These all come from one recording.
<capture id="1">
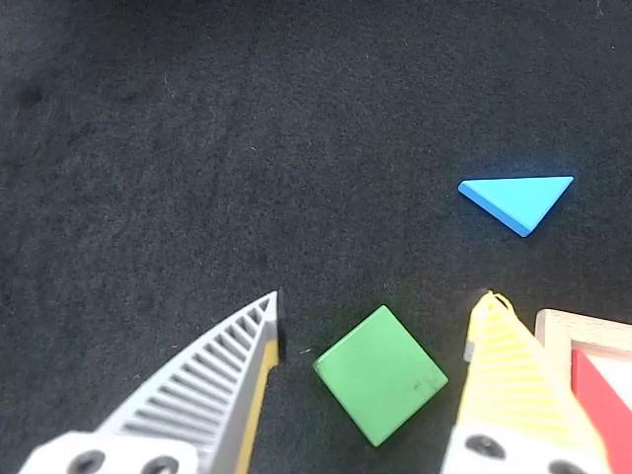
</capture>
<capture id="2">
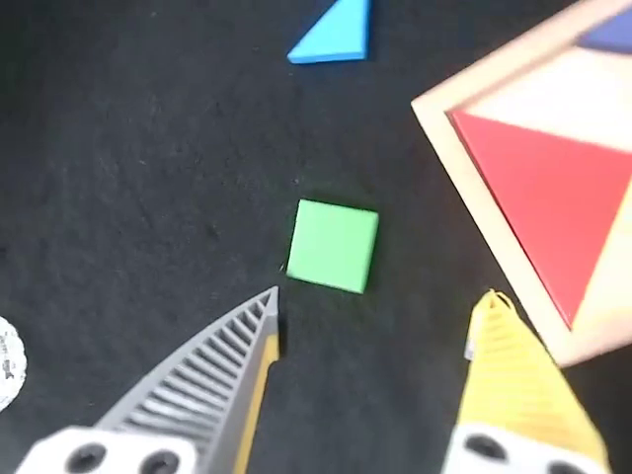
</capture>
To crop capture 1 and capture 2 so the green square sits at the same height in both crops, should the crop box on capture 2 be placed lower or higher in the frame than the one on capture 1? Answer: higher
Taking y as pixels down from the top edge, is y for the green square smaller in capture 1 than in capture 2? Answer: no
